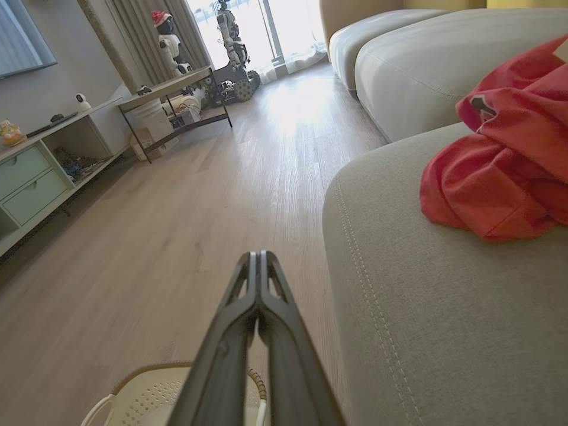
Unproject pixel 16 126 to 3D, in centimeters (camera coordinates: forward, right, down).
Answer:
(165.7, -166.5, -54.4)

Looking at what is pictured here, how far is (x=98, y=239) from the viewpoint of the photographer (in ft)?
4.585

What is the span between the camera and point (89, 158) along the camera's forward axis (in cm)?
207.8

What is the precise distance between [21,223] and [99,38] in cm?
196.5

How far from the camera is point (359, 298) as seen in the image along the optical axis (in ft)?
0.957

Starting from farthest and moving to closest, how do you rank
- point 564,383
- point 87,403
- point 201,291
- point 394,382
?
point 201,291, point 87,403, point 394,382, point 564,383

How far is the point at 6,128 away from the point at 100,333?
1.624 meters

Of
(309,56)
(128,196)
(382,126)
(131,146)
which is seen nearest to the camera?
(382,126)

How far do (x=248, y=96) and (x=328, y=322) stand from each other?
2958mm

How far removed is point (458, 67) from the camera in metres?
0.710

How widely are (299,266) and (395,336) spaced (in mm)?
593

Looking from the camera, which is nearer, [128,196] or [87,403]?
[87,403]

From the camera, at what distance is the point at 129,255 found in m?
1.168

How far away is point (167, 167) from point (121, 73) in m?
1.320

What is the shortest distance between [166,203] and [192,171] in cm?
35.5

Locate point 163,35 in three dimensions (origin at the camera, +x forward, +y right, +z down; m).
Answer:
(3.006, -1.287, -1.892)

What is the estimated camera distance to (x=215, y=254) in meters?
0.998

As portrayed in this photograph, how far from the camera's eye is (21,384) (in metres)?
0.752

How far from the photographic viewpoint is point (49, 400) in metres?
0.687

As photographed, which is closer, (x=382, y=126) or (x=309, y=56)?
(x=382, y=126)

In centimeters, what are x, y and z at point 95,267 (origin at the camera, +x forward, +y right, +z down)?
(117.6, -79.8, 23.1)

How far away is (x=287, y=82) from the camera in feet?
10.352

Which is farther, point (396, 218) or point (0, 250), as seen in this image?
point (0, 250)
